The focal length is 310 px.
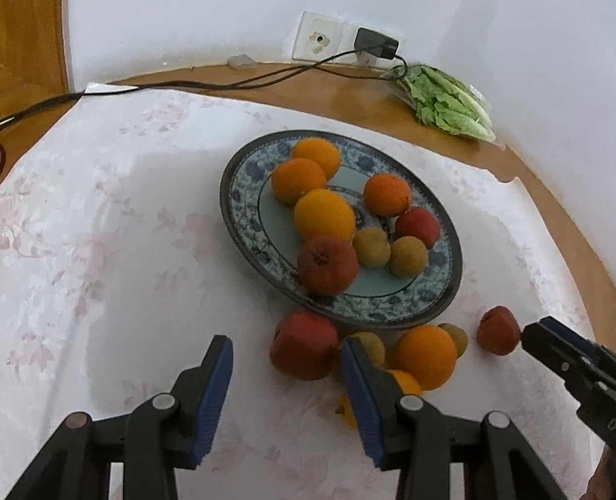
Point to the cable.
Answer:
(221, 86)

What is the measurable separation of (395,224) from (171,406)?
0.177 meters

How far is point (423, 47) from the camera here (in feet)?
1.798

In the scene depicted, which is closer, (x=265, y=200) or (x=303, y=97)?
(x=265, y=200)

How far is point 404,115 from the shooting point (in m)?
0.407

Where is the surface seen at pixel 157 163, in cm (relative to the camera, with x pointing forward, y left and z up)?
(19.8, 10.9, 6.5)

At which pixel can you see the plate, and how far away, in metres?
(441, 270), 0.199 metres

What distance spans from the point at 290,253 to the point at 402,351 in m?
0.083

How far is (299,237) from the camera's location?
0.185 metres

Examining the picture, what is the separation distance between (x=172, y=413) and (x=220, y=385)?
26 mm

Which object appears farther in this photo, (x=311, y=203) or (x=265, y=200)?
(x=265, y=200)

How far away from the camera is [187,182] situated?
19.4 cm

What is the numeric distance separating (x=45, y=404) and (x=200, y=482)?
3.21 inches

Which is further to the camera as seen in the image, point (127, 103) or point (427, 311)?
point (127, 103)

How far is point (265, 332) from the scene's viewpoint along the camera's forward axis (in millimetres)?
148

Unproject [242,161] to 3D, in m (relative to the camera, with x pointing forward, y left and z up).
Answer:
(0.197, 0.044, 0.060)

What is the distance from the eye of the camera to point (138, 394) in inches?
4.28

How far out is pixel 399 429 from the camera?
0.069m

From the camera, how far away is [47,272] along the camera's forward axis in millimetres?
124
